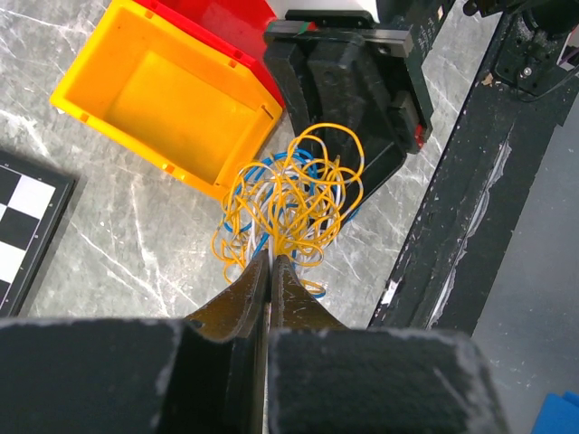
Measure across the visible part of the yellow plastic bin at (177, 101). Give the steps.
Actual size ≈ 11.8 cm
Opposite edges: (137, 153), (203, 43)
Apparent size = √((203 - 137)² + (153 - 43)²) = 128 px
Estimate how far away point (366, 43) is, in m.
0.15
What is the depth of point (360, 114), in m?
0.18
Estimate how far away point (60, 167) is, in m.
0.39
